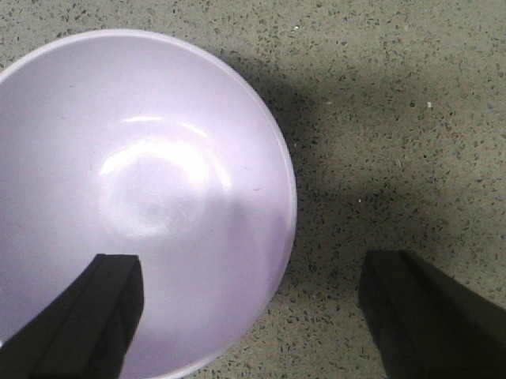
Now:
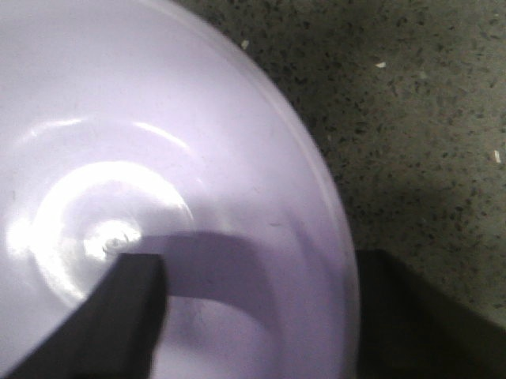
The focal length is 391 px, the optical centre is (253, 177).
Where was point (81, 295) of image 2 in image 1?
[128, 234]
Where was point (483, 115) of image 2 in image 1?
[391, 137]
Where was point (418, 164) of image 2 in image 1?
[350, 165]
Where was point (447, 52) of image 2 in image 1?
[370, 97]
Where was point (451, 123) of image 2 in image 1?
[371, 140]
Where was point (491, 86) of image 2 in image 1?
[396, 120]
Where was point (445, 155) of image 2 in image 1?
[367, 160]
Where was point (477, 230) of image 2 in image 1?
[388, 210]
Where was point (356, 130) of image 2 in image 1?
[312, 141]
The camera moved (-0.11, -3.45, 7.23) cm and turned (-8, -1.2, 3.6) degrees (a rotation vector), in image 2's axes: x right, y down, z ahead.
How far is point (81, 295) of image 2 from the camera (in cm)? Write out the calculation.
Same point in image 1: (128, 234)
Lens distortion: small
With the camera's turn undone = (128, 234) rotated by (8, 1.2, -3.6) degrees = (140, 186)
Disparity in y = 186 − 295 = -109 px
Pixels from centre = 186 − 177 = 9 px
Depth = (focal length × move down − pixels from centre × move ahead) ÷ disparity = (391 × (-3.45) − 9 × 7.23) ÷ (-109) = (-1348.95 − 65.07) ÷ (-109) = -1414.02 ÷ (-109) = 13.0 cm
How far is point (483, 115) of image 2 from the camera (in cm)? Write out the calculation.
Same point in image 1: (391, 137)
Lens distortion: small
With the camera's turn undone = (391, 137) rotated by (8, 1.2, -3.6) degrees = (399, 71)
Disparity in x = 399 − 483 = -84 px
Pixels from centre = 399 − 253 = 146 px
Depth = (focal length × move right − pixels from centre × move ahead) ÷ disparity = (391 × (-0.11) − 146 × 7.23) ÷ (-84) = (-43.01 − 1055.58) ÷ (-84) = -1098.59 ÷ (-84) = 13.1 cm
